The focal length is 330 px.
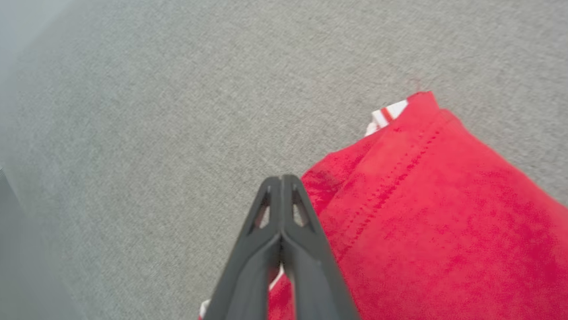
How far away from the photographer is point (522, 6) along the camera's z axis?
0.655 feet

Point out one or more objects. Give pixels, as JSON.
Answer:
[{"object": "garment", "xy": [442, 252]}]

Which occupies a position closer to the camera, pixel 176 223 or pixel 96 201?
pixel 176 223

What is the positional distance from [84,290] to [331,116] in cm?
20.5

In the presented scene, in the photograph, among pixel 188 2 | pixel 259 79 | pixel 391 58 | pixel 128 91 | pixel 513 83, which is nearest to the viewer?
pixel 513 83

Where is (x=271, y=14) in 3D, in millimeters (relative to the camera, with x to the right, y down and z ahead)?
(-9, -113, 251)

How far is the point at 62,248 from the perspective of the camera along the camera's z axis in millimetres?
238

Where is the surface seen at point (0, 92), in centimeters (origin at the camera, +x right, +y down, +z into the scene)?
(-30.3, -7.2, 32.5)

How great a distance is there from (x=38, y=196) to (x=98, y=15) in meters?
0.198

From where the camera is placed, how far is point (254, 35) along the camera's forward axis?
245mm

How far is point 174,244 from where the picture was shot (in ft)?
0.643

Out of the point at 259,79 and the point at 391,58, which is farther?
the point at 259,79

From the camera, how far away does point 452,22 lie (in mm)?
205

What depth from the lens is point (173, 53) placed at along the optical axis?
10.36 inches

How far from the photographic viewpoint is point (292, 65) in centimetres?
22.2

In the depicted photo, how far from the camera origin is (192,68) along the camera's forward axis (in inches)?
9.78

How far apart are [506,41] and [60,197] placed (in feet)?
1.081

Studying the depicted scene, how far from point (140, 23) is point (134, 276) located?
0.748 ft
